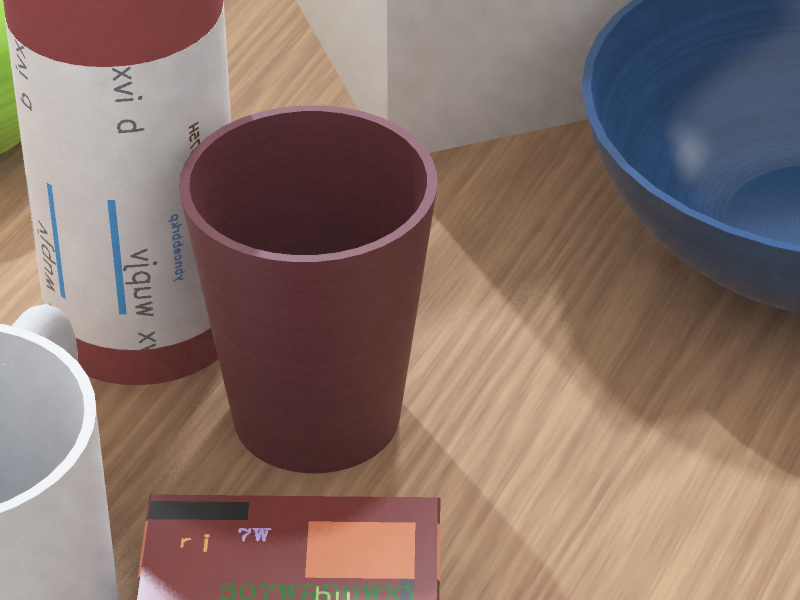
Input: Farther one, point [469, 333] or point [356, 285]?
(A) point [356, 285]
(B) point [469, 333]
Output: B
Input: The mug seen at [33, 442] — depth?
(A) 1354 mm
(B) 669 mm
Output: B
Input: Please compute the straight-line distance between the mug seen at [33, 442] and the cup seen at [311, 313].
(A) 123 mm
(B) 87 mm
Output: B
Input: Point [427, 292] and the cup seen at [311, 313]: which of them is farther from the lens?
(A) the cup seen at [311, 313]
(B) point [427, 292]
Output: B
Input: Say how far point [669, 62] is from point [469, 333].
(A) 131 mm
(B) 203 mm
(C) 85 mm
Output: A
